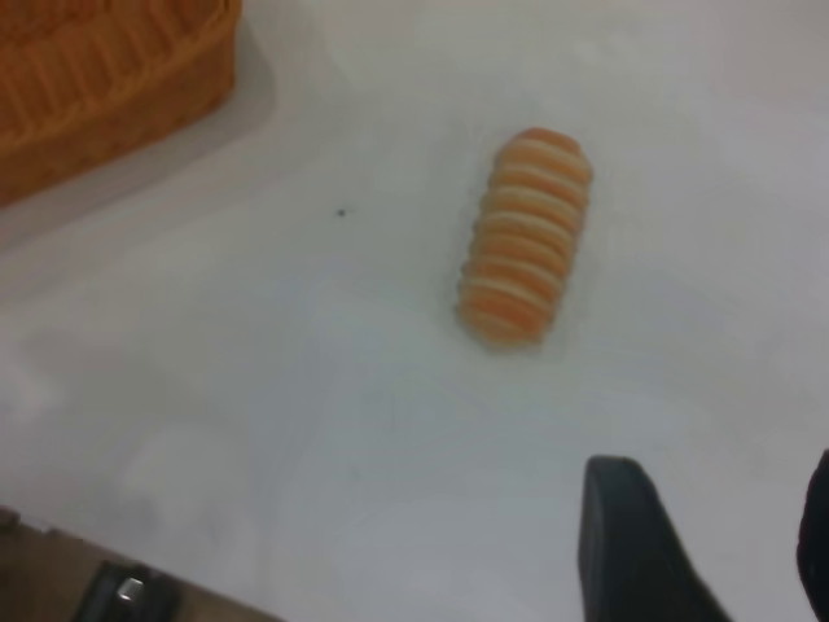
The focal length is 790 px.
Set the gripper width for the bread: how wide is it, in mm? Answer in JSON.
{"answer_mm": 63}
